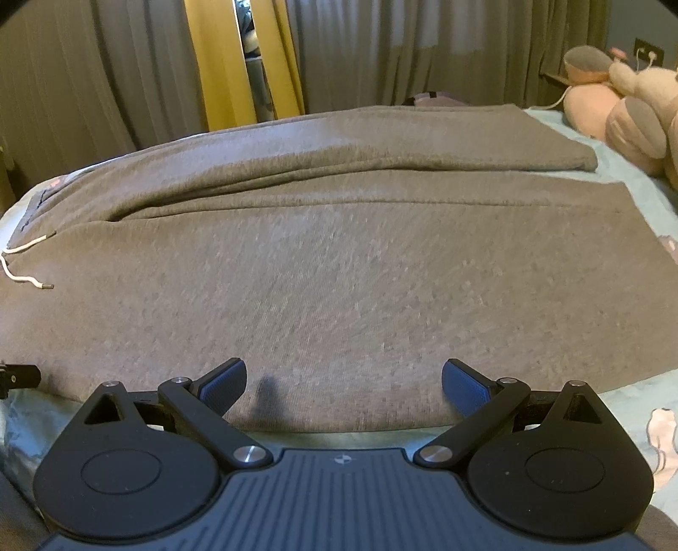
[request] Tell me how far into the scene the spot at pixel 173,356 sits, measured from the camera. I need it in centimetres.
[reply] about 18 centimeters
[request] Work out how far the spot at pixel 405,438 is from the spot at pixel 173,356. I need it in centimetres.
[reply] about 15 centimeters
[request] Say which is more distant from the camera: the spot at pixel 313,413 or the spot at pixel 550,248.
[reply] the spot at pixel 550,248
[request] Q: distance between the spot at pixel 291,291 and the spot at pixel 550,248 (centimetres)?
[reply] about 21 centimeters
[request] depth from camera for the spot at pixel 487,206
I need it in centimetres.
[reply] about 26 centimeters
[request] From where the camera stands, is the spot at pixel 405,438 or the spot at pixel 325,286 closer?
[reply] the spot at pixel 405,438
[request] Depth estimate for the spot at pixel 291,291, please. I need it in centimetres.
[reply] about 21 centimeters
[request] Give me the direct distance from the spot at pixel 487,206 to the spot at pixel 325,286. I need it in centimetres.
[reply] about 17 centimeters
